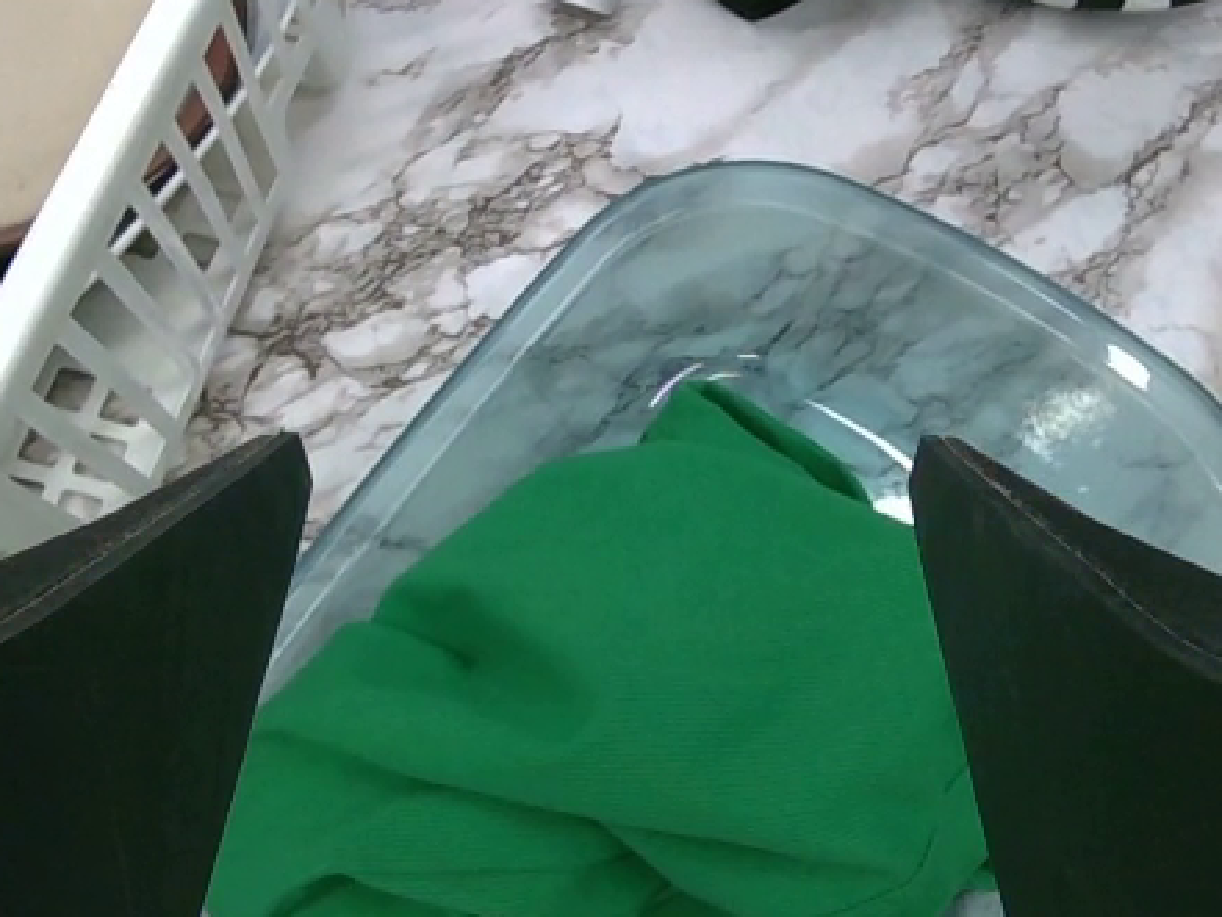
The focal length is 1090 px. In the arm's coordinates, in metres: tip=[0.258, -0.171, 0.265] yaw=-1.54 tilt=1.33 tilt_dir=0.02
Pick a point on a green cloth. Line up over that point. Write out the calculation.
Green cloth: pixel (622, 729)
Spot straight below the gripper: (610, 645)
Error right in the image ~ 0.003 m
Error up in the image ~ -0.020 m
Image right, in the arm's axes = (cos(yaw), sin(yaw)) = (cos(-1.54), sin(-1.54)) = (0.031, -1.000)
Image up, in the arm's axes = (-sin(yaw), cos(yaw)) = (1.000, 0.031)
Move = error right * image right + error up * image up = 0.003 * (0.031, -1.000) + (-0.020) * (1.000, 0.031) = (-0.020, -0.004) m
New position = tip + move = (0.258, -0.171) + (-0.020, -0.004) = (0.238, -0.175) m
Distance to move = sqrt((-0.020)**2 + (-0.004)**2) = 0.02040 m
Lined up before the move (within 0.02 m)? 0.02040 >= 0.02, so no
